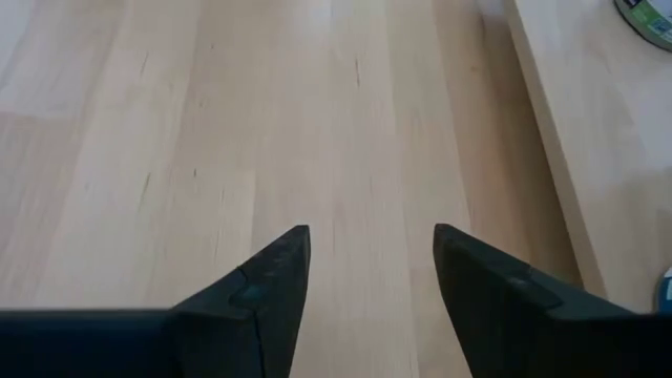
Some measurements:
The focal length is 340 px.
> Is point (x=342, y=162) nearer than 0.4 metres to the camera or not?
Yes
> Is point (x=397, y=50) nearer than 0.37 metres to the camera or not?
Yes
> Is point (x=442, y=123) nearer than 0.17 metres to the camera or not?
No
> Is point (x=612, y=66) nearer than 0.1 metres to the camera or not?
No
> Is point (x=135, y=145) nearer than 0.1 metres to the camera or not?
No
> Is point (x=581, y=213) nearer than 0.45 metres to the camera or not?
Yes
